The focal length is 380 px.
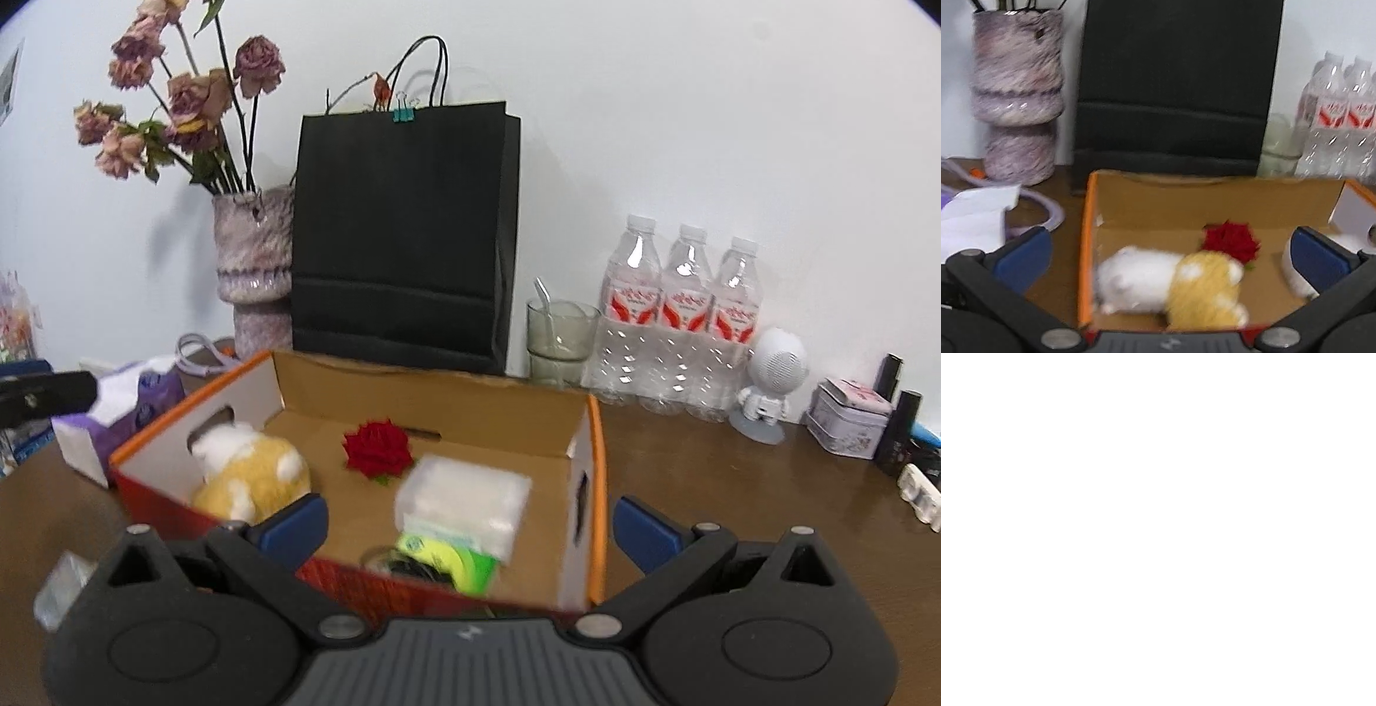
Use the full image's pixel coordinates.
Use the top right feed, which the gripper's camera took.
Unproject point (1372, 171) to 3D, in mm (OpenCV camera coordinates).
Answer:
(408, -1, 636)

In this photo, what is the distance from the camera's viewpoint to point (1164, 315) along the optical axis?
0.301 m

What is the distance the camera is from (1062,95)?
1.799 feet

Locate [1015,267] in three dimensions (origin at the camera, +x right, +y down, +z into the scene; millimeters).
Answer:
(-45, 30, 111)

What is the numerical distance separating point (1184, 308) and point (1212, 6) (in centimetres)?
35.7

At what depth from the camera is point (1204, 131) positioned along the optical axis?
492 millimetres

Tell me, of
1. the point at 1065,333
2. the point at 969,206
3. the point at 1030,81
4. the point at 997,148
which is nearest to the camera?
the point at 1065,333

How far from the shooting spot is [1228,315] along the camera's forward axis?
255 millimetres

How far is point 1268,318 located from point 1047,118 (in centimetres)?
35.6

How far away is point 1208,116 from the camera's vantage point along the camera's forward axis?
484 millimetres

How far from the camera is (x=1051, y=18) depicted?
1.409 ft

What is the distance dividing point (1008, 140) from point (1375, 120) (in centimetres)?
59.1

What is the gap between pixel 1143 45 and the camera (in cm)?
44.6

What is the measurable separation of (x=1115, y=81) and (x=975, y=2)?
0.696ft

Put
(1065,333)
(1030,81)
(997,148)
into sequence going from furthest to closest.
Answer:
(997,148), (1030,81), (1065,333)

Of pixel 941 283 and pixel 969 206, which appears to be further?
pixel 969 206

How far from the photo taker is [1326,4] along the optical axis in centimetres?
53.2

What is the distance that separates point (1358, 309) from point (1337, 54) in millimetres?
568

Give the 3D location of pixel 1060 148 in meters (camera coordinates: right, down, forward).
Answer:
(-0.155, -0.042, 0.578)

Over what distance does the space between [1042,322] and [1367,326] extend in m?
0.062

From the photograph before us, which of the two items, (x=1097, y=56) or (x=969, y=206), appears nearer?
(x=969, y=206)

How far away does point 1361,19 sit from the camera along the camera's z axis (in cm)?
54.4
